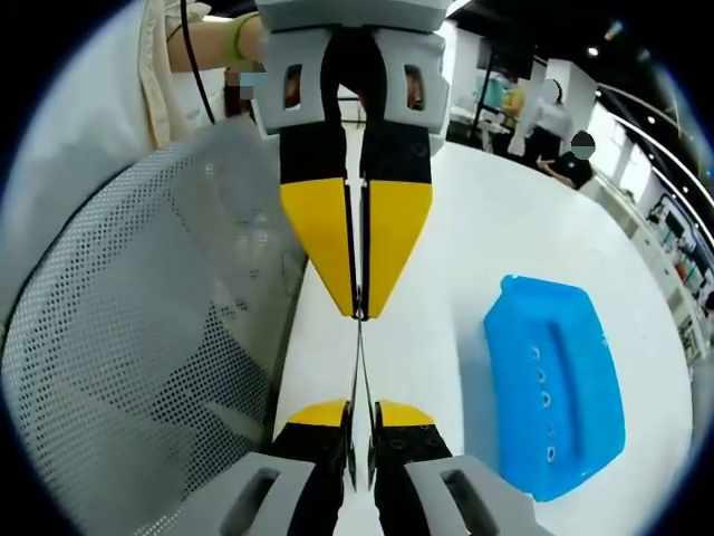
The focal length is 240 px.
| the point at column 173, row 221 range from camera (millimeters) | 135 |
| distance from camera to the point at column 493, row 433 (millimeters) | 130 |
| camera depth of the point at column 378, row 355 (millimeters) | 171 |
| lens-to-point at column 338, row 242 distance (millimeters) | 71 |
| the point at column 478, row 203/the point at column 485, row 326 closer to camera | point at column 485, row 326 |
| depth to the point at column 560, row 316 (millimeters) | 180 |
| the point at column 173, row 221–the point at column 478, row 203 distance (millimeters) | 406 |
